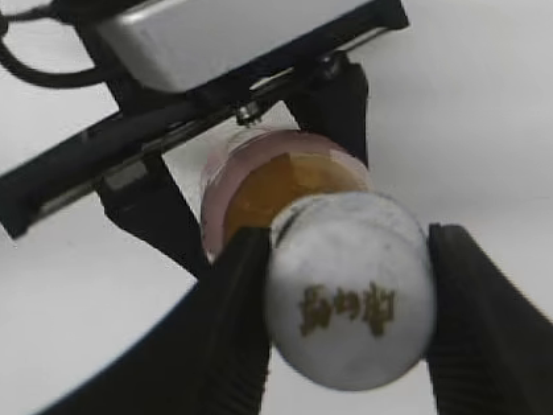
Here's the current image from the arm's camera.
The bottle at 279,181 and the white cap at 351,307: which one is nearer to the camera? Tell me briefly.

The white cap is closer to the camera.

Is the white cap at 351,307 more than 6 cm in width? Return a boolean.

False

